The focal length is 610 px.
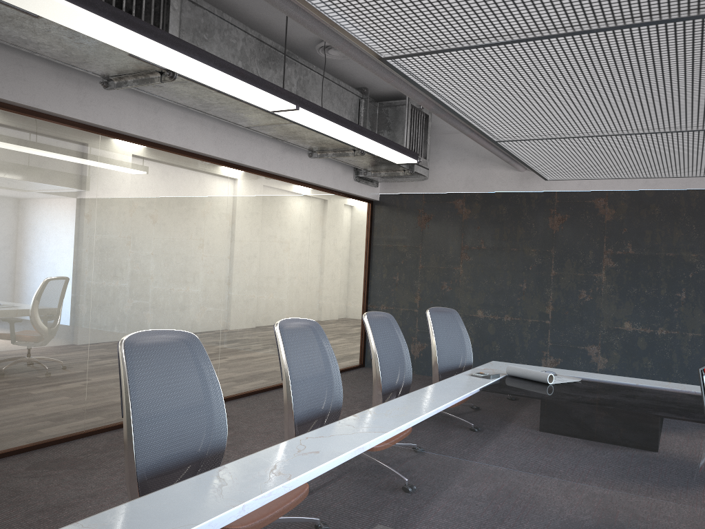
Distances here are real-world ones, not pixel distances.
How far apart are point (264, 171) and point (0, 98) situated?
9.59 ft

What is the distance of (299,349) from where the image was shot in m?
3.08

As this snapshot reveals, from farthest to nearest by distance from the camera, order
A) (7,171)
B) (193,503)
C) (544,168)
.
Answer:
(544,168) → (7,171) → (193,503)

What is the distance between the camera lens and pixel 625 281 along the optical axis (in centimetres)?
729

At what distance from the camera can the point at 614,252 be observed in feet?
24.1

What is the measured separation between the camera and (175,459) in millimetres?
2253

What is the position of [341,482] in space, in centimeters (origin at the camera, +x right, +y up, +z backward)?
(-3, -71, -199)

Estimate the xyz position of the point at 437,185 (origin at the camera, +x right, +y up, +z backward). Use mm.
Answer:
(1180, 1094, -8474)

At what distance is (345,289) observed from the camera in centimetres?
839

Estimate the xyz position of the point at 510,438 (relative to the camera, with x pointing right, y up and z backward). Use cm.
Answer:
(68, -75, -264)

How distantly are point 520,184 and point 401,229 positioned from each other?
1.78 meters

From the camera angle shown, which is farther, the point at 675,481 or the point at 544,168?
the point at 544,168

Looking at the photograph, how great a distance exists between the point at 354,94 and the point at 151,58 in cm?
336

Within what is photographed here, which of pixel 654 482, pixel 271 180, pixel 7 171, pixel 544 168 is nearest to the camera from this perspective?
pixel 654 482

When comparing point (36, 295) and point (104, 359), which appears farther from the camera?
point (104, 359)

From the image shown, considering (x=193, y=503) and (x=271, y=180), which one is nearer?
(x=193, y=503)

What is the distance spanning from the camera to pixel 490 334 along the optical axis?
8.06 m

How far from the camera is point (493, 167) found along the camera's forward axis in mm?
8103

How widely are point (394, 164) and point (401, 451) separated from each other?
5.16 meters

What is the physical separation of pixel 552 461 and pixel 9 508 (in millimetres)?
2960

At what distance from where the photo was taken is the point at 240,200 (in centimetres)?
637

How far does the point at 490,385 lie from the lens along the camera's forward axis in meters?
3.88

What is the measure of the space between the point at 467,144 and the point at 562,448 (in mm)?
6277
